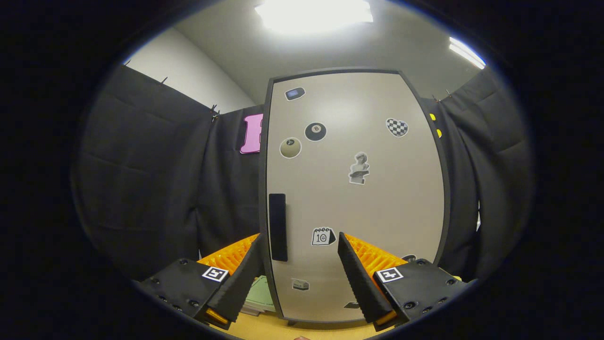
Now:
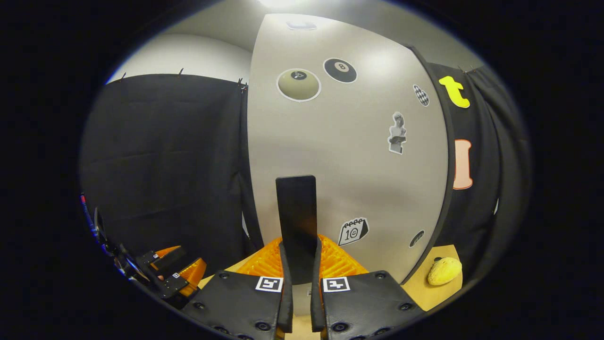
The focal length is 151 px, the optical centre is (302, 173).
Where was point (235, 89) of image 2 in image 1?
[206, 116]
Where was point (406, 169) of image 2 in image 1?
[362, 194]
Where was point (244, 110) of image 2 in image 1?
[213, 139]
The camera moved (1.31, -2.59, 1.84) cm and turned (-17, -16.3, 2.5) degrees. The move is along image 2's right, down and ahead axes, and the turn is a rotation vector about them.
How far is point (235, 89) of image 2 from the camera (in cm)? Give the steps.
In image 1: (206, 116)
Lens distortion: too large to triangulate
Estimated depth ≈ 57.4 cm
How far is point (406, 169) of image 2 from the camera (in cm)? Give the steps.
In image 1: (362, 194)
Lens distortion: too large to triangulate
Estimated depth ≈ 18.2 cm
